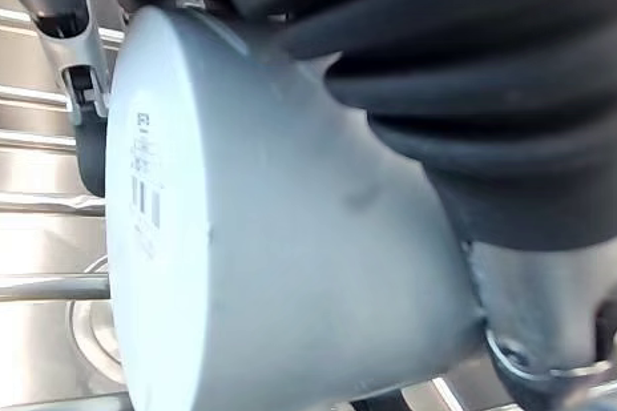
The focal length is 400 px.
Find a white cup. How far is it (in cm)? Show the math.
Position in the image: (289, 275)
Edge pixels: (224, 26), (316, 402)
Size in pixels = sqrt((316 - 224)^2 + (402 - 26)^2) = 387 px
Actual size ≈ 7.2 cm
Depth = focal length * actual size / size in pixels = 400 * 7.2 / 387 = 7.4 cm
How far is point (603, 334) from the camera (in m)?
0.076
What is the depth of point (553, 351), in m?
0.078
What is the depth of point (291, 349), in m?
0.070
